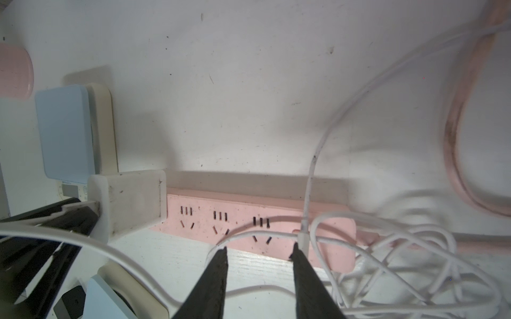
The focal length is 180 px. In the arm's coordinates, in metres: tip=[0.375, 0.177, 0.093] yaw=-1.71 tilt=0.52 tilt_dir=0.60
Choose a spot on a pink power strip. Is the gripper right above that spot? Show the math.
Pink power strip: pixel (206, 216)
Going straight down, the gripper lands at: (284, 217)
Error right in the image ≈ -0.079 m
Error up in the image ≈ -0.011 m
Image right, in the arm's axes = (cos(yaw), sin(yaw)) = (cos(-1.71), sin(-1.71)) = (-0.139, -0.990)
Image up, in the arm's axes = (-sin(yaw), cos(yaw)) = (0.990, -0.139)
Move = error right × image right + error up × image up = -0.079 × (-0.139, -0.990) + (-0.011) × (0.990, -0.139) = (0.000, 0.080) m
New position = tip + move = (0.375, 0.177) + (0.000, 0.080) = (0.375, 0.257) m
Length of the move = √(0.000² + 0.080²) = 0.080 m
Lined up (within 0.02 m)? 0.080 ≥ 0.02, so no
